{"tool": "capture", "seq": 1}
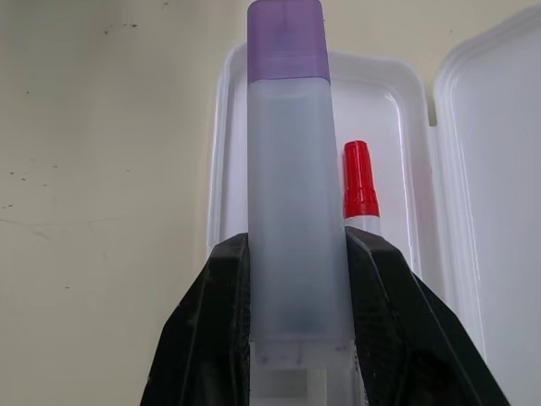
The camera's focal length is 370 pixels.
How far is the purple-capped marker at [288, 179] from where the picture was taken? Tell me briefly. Looks like 3.7 inches.
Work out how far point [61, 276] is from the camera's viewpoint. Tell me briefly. Looks like 5.0 inches.
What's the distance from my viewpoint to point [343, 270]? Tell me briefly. It's about 3.4 inches away.
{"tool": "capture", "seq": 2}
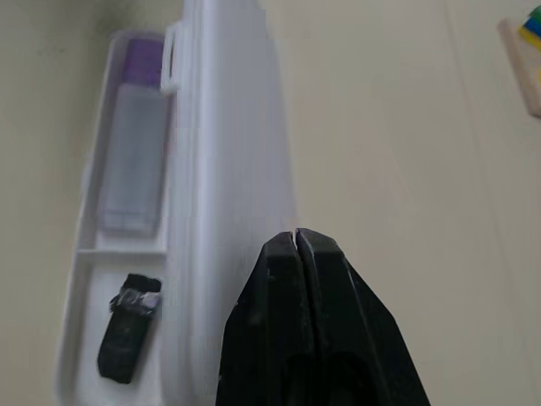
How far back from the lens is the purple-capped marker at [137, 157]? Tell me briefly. 7.3 inches from the camera.
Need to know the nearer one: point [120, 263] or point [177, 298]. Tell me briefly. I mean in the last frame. Point [177, 298].
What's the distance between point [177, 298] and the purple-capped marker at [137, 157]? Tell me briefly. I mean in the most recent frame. Straight line: 4.8 inches.
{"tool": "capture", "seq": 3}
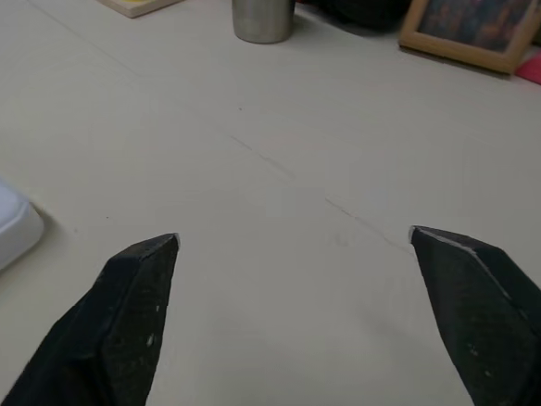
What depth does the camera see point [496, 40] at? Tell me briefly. That's 14.7 inches.
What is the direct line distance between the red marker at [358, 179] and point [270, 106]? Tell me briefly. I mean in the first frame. They're about 2.4 inches apart.
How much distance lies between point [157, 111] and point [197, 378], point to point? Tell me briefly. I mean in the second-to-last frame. About 6.3 inches, straight-line.
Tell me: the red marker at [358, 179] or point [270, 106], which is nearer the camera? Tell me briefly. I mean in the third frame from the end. Point [270, 106] is nearer the lens.
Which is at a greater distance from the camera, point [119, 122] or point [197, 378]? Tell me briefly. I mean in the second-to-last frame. Looks like point [119, 122].
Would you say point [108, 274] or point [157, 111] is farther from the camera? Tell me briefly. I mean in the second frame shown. Point [157, 111].
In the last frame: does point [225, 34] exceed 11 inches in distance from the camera yes
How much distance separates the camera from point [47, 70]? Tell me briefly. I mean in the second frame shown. Depth: 7.7 inches.
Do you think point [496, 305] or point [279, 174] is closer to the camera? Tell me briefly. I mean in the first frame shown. That would be point [279, 174].
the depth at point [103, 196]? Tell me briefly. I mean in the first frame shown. Point [103, 196] sits about 5.4 inches away.
